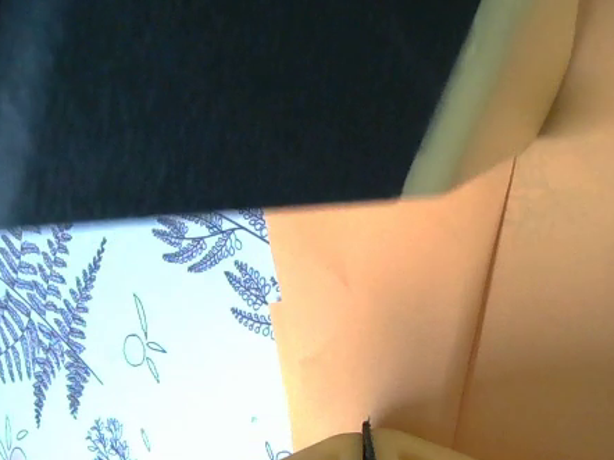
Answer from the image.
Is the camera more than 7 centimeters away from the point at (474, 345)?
Yes
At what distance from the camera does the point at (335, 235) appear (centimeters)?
10.2
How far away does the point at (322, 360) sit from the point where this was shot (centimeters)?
10.2
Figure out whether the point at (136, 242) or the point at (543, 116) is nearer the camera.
point at (543, 116)
